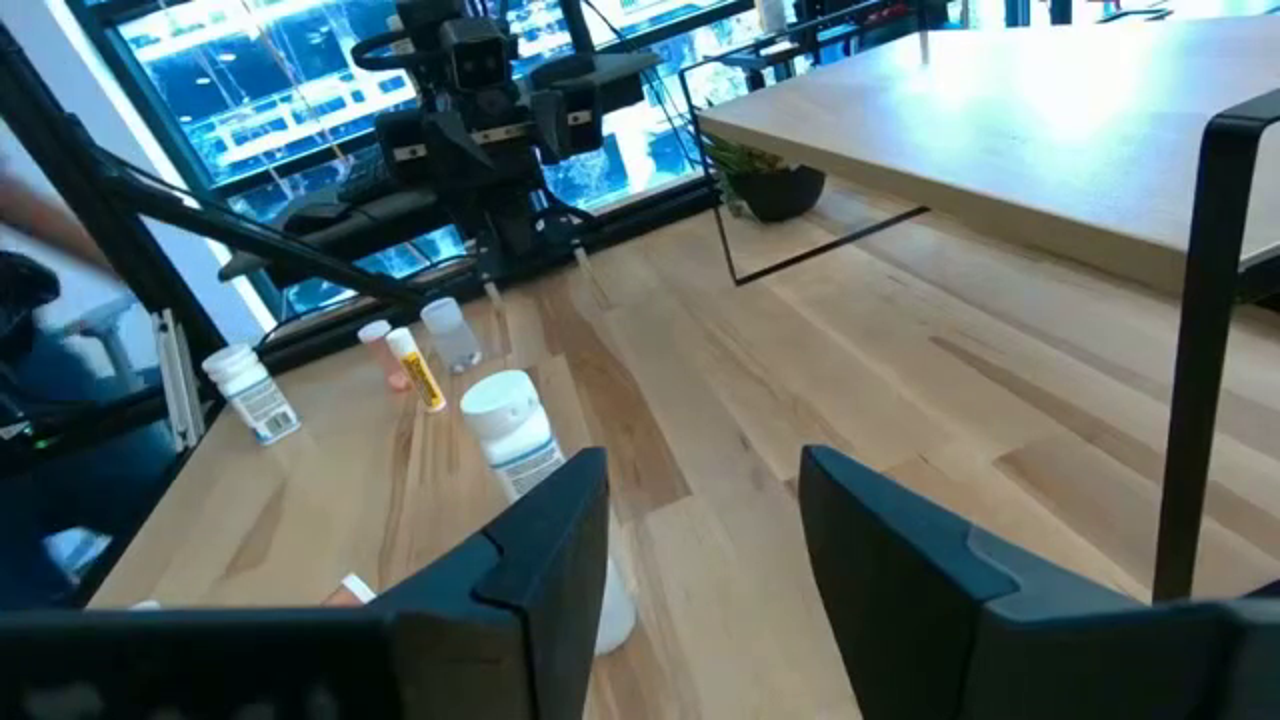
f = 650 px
If the robot picked up the white cap seen at (501, 401), it would carry it to the white jar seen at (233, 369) by moving it to the left in the frame.
Pushing the white jar to the white cap seen at (501, 401) moves it, in depth from the camera, closer
